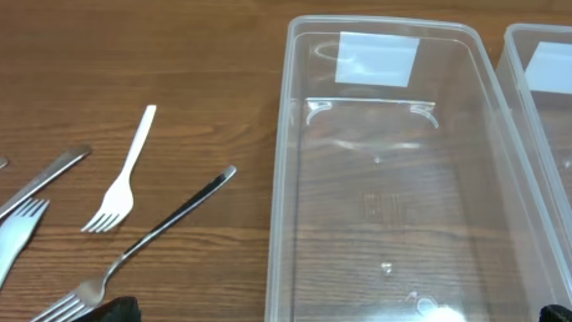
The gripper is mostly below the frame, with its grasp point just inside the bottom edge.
Input: If you want to line up with the white fork at (119, 199), is it a left or a right move? Format: JSON
Output: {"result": "left"}
Input: how much to nudge the hand left or right for the pale silvery utensil handle at (143, 129)
Report lengths in centimetres. Round it. Format: JSON Positive means right.
Output: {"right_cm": -20}
Input: Tell me the gap between the fingertips and the metal handle at (71, 156). Report lengths in centimetres. Round it. Format: JSON
Output: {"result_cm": 39}
